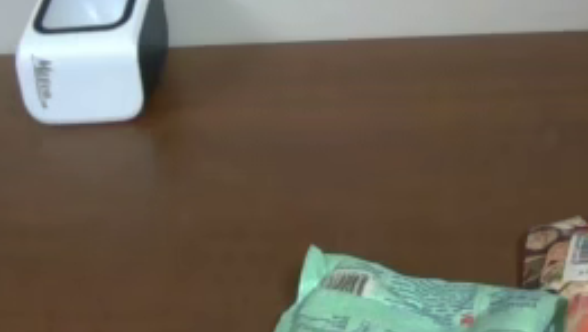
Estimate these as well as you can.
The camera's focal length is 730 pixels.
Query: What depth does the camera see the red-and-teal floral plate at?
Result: Not in this picture
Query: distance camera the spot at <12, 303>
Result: About 0.380 m
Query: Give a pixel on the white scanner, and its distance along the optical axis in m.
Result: <93, 41>, 0.511 m
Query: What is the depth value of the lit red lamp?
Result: Can't see any lit red lamp
